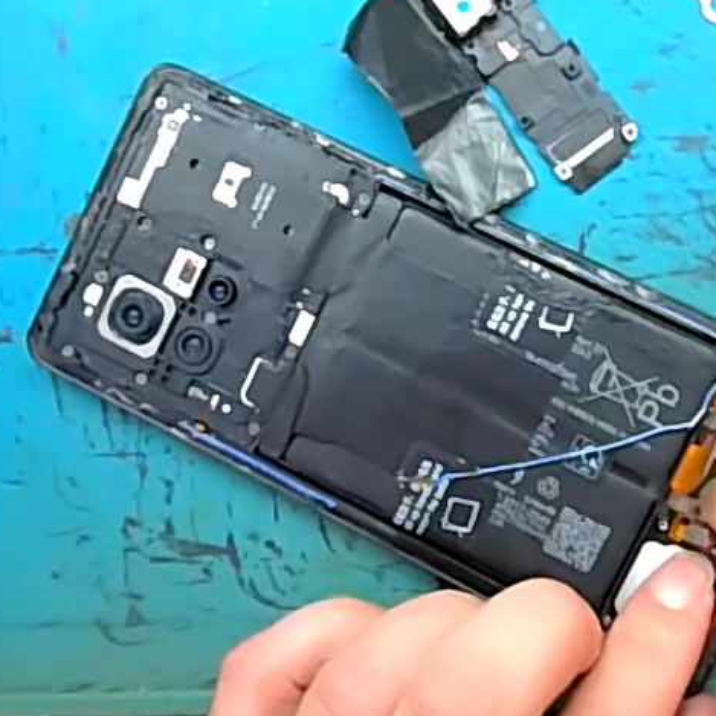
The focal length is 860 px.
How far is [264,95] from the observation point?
7.52 inches

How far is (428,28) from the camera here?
0.608ft

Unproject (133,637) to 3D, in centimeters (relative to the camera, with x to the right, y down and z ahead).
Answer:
(-5.3, 6.6, 20.4)

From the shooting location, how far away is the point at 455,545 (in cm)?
18.2

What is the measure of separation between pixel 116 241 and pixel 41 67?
49mm

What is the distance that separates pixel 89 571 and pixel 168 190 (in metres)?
0.091

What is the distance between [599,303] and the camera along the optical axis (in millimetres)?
176

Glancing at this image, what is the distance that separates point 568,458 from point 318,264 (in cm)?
6.8

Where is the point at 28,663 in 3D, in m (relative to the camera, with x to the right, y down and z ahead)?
(-0.079, 0.073, 0.210)

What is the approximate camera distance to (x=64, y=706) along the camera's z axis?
0.207 m

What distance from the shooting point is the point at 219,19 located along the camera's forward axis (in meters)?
0.195

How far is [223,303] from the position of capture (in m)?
0.191

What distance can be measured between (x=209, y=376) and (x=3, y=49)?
95 millimetres

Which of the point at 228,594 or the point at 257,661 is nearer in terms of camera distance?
the point at 257,661

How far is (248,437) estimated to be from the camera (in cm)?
19.2

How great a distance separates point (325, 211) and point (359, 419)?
45 mm

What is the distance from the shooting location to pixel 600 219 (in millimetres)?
183

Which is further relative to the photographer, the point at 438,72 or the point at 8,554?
the point at 8,554

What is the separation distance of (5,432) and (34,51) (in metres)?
0.091

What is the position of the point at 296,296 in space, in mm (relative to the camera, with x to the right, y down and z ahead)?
(-13, -13, 188)
